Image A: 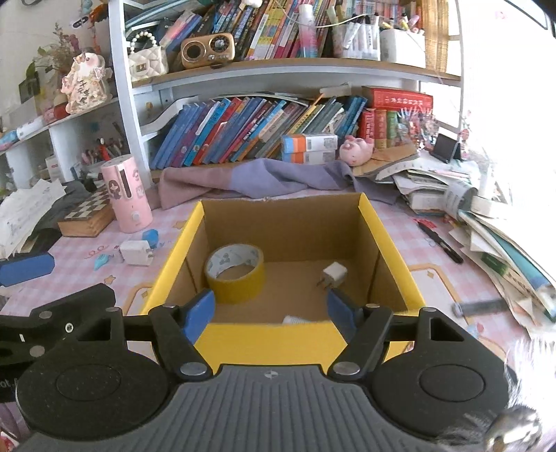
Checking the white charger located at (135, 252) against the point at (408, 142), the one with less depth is the white charger located at (135, 252).
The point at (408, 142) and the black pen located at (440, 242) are thirty-five centimetres apart.
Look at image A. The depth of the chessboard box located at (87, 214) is fifty-five centimetres.
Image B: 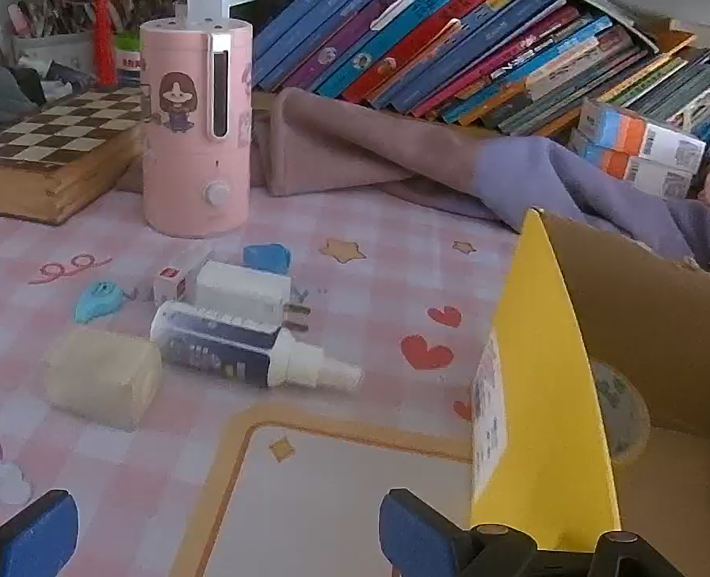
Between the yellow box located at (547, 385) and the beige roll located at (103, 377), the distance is twenty-one centimetres.
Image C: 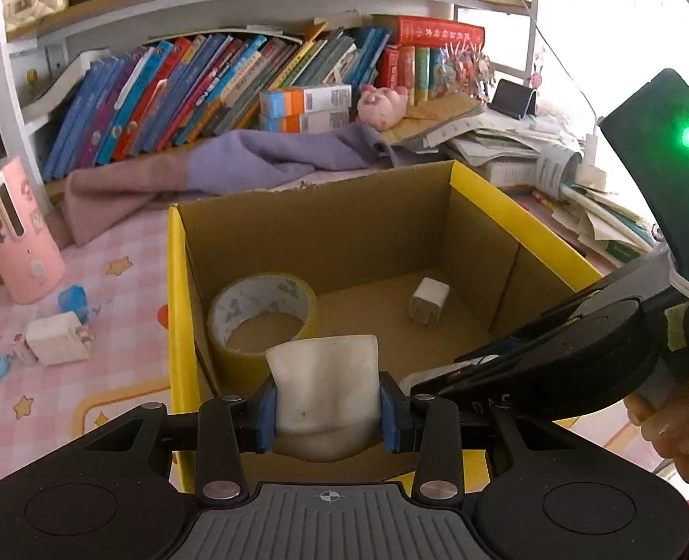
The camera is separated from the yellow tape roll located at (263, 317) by thirty-two centimetres.
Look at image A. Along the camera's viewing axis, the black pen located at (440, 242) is forty-three centimetres out.
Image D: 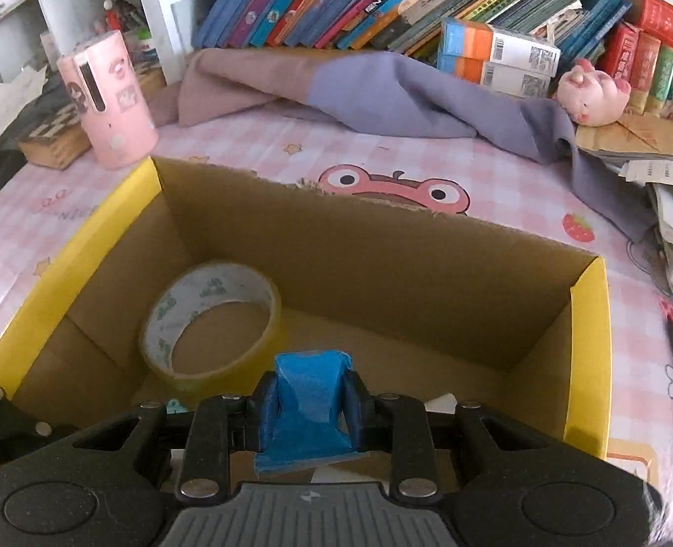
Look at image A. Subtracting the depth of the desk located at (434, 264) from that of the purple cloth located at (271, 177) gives twenty-six centimetres.
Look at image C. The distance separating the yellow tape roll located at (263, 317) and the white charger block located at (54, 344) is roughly twenty centimetres.
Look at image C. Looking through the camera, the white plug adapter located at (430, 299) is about thirty-one centimetres away.
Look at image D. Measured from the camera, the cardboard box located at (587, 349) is twelve centimetres away.
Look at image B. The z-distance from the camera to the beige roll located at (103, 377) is twenty-eight centimetres.
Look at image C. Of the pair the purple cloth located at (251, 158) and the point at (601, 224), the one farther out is the purple cloth located at (251, 158).
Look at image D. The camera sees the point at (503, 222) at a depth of thirty-two centimetres.
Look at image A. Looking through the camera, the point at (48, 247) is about fifty-three centimetres away.
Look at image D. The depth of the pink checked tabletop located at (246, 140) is forty-one centimetres.
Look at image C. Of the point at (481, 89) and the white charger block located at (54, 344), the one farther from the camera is the point at (481, 89).
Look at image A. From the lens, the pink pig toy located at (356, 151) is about sixty-three centimetres away.
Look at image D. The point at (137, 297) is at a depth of twenty-one centimetres.
